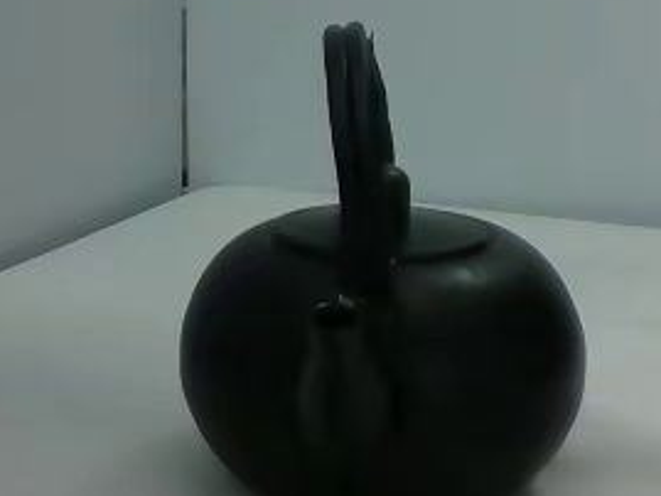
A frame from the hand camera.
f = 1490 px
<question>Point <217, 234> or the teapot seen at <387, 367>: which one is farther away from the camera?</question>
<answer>point <217, 234></answer>
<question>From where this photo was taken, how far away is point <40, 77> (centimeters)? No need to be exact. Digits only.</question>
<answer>79</answer>
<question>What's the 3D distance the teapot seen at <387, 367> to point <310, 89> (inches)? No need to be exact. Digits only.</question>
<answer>20</answer>
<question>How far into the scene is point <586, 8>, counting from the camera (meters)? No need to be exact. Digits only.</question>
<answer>0.86</answer>
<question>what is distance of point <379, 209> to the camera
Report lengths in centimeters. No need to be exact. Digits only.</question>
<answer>45</answer>
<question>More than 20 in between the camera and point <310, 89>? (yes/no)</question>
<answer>yes</answer>
